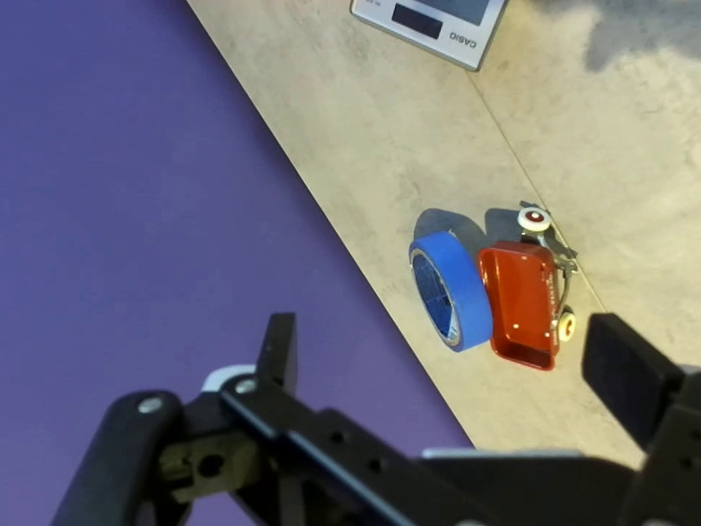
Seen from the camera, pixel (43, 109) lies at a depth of 43.6 cm.
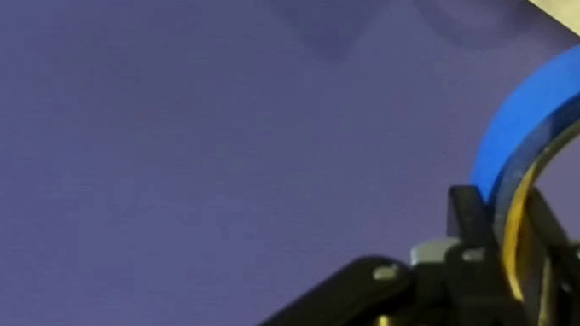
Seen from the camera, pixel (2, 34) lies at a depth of 36.7 cm.
